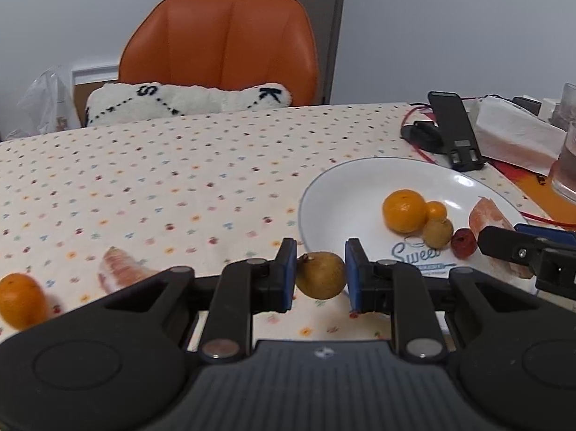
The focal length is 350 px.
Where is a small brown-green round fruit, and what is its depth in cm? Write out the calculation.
Pixel: (322, 275)
Edges: (320, 251), (320, 300)
Size in the image = 300 - 251 = 49 px
Actual size ≈ 2.1 cm
Depth = focal length · actual size / size in the image = 350 · 2.1 / 49 = 15.0 cm
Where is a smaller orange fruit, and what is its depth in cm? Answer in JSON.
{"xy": [436, 211], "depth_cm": 29.4}
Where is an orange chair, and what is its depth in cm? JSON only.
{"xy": [218, 53], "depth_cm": 76.9}
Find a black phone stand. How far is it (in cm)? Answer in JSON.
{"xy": [454, 128], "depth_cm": 44.3}
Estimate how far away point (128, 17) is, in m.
1.30
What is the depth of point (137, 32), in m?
0.69
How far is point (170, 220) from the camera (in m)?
0.28
